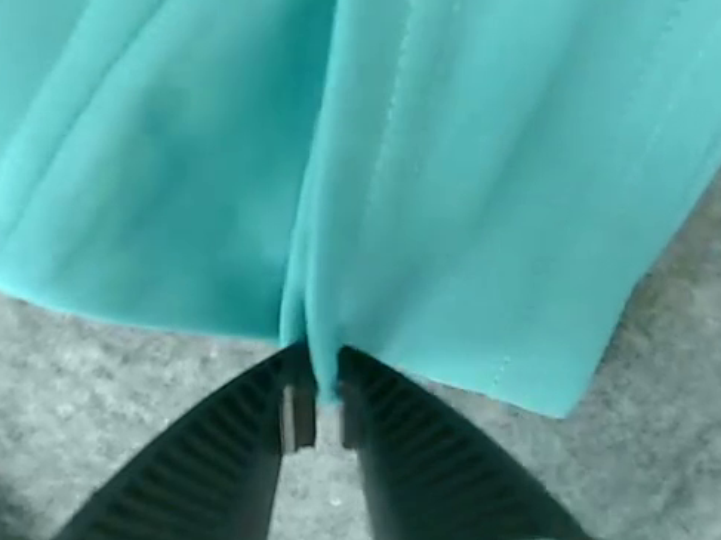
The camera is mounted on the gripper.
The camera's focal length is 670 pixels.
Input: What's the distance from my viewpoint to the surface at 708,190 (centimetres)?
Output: 12.7 centimetres
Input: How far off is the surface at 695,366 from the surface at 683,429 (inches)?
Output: 0.7 inches
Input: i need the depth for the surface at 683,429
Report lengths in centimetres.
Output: 15.3 centimetres
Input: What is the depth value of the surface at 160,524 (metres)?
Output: 0.087 metres
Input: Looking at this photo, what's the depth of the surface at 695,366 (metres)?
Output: 0.145 metres
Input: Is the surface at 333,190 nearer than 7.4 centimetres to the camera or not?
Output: no
